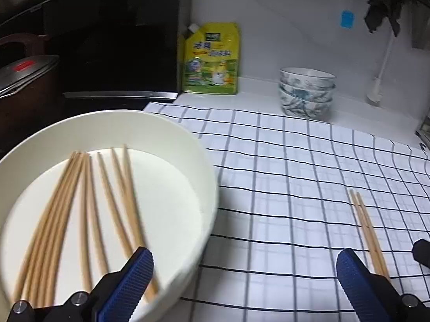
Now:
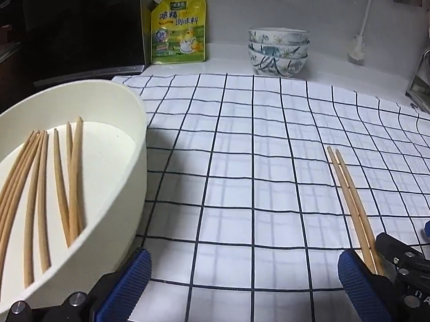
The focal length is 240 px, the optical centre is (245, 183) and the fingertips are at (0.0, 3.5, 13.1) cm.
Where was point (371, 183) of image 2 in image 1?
[385, 222]
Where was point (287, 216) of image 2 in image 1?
[319, 251]
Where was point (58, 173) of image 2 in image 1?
[111, 200]
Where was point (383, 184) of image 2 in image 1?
[395, 223]
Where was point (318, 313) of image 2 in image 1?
out of view
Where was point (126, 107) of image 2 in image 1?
[176, 142]
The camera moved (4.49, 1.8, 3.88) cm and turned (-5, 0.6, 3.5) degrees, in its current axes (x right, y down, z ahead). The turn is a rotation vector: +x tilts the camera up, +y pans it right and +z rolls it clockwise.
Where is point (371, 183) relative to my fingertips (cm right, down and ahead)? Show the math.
In image 1: (385, 222)
Lens distortion: too large to triangulate
Depth by eye ~ 26.2 cm
Right of the camera ~ 15.3 cm
Down from the camera ~ 0.0 cm
From the fingertips = (right, down, depth) - fingertips = (15.3, 0.0, 26.2) - (0.0, 3.5, 13.1) = (15.3, -3.5, 13.1) cm
Between the fingers? no
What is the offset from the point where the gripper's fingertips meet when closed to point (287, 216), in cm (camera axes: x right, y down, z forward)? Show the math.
In image 1: (319, 251)
Lens distortion: too large to triangulate
Depth by eye ~ 22.0 cm
Right of the camera = (x - centre x) * depth / focal length = (287 - 245) * 22.0 / 240 = 3.9 cm
Down from the camera = (y - centre y) * depth / focal length = (216 - 183) * 22.0 / 240 = 3.0 cm
From the fingertips = (right, down, depth) - fingertips = (3.9, 3.0, 22.0) - (0.0, 3.5, 13.1) = (3.9, -0.5, 8.9) cm
Between the fingers? no
